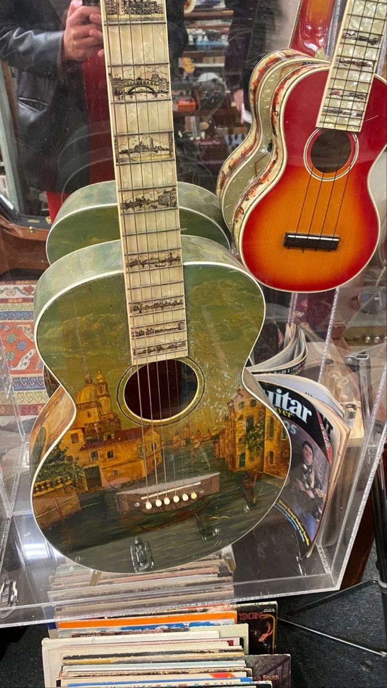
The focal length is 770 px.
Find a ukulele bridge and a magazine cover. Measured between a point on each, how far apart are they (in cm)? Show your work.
Ukulele bridge: pixel (311, 241), depth ≈ 98.3 cm
Magazine cover: pixel (302, 464), depth ≈ 109.8 cm
Offset in the image plane ≈ 30.2 cm
Depth offset = 109.8 − 98.3 = 11.5 cm
Total distance = √(offset in the image plane² + depth offset²) = √(30.2² + 11.5²) = 32.3 cm
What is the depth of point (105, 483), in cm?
96.7
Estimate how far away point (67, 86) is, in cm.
97.4
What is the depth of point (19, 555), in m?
1.08
